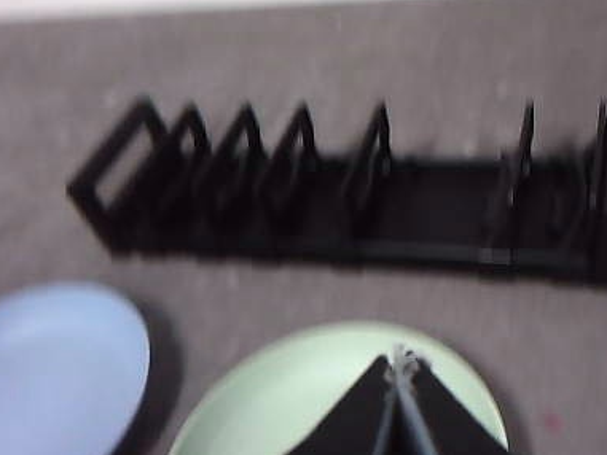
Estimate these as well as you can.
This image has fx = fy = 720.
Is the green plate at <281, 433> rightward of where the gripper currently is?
no

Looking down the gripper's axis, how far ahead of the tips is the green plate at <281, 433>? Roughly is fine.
26 centimeters

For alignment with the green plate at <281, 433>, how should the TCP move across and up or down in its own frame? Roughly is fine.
left: 8 centimeters; down: 21 centimeters

